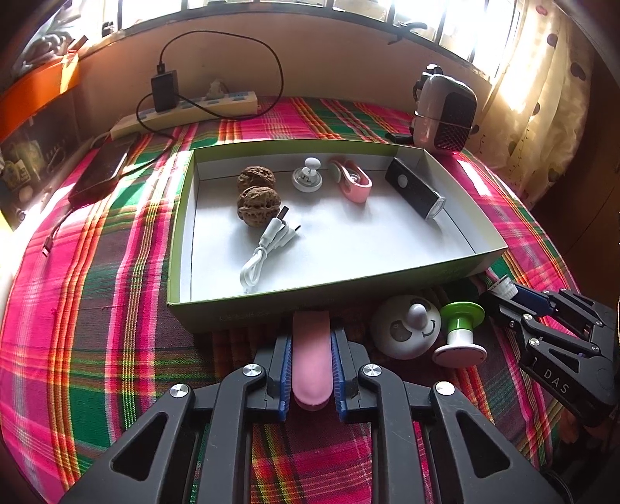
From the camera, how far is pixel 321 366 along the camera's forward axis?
0.313 feet

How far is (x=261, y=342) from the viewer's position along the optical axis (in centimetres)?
12.3

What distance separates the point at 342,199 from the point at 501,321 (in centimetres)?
16.4

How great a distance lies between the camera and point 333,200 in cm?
19.8

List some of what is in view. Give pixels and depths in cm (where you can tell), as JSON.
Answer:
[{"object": "small heater", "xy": [445, 112], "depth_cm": 24.4}, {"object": "white smiley disc", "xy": [405, 327], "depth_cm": 11.6}, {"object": "pink clip", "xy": [352, 182], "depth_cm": 18.9}, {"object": "white cable", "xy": [267, 242]}, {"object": "green-and-white spool", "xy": [461, 329], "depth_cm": 11.3}, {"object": "pink oblong case", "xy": [311, 360], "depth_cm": 9.7}]

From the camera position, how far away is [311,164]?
0.17m

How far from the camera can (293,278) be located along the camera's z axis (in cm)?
14.8

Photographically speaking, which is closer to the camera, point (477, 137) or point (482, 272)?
point (482, 272)

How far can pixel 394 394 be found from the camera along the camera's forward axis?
0.07 meters

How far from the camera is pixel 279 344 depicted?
96 mm

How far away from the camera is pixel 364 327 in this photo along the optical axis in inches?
5.32

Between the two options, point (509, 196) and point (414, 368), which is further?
point (509, 196)

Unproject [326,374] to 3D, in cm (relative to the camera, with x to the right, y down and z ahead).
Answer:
(0.7, 4.7, 9.4)

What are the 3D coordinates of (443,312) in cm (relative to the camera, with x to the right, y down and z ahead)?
(7.9, 2.9, 12.4)

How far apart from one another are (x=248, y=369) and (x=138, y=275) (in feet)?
0.38

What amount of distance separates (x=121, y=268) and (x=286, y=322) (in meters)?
0.13

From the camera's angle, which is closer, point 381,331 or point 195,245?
point 381,331

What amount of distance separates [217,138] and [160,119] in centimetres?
13.8
